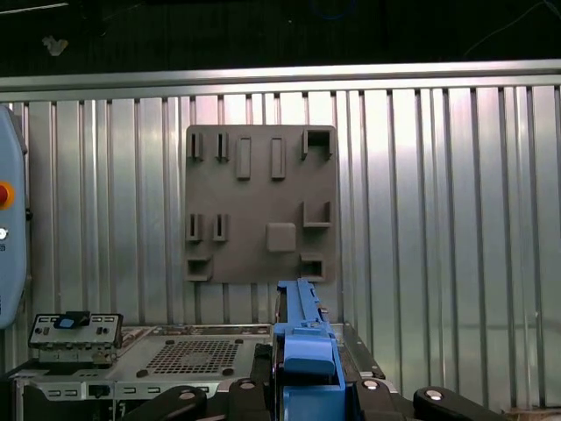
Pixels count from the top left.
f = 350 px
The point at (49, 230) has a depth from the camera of 48.5 centimetres.
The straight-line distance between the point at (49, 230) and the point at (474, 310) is 61.1 centimetres.
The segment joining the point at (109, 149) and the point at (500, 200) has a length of 56.0 centimetres.
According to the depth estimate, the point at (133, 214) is 48.5 centimetres from the camera.
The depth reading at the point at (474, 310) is 48.4 centimetres.
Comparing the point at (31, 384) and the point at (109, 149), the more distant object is the point at (109, 149).
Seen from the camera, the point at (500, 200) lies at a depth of 48.7 centimetres.
